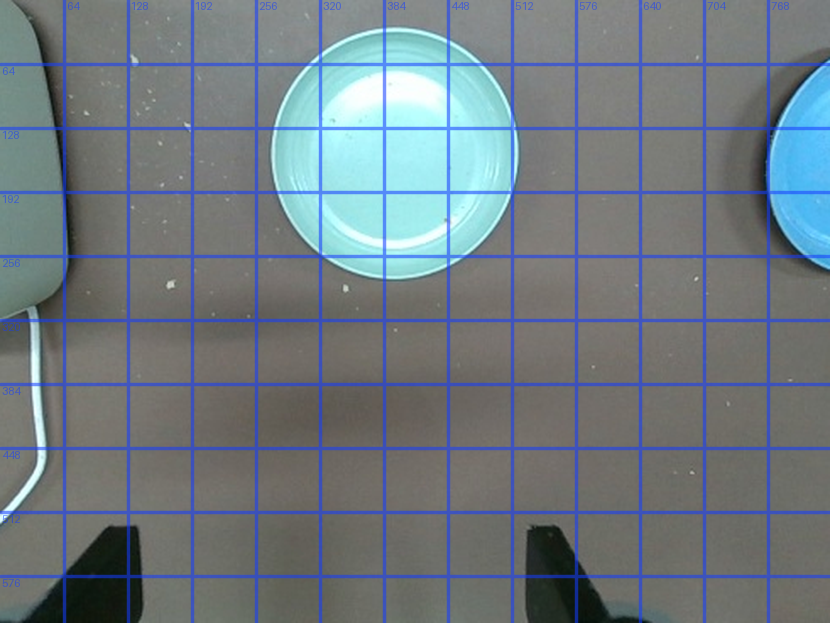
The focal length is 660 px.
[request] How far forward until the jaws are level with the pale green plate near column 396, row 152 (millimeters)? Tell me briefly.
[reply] Approx. 395 mm.
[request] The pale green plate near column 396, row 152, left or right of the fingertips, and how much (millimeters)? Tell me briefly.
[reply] Roughly 25 mm right.
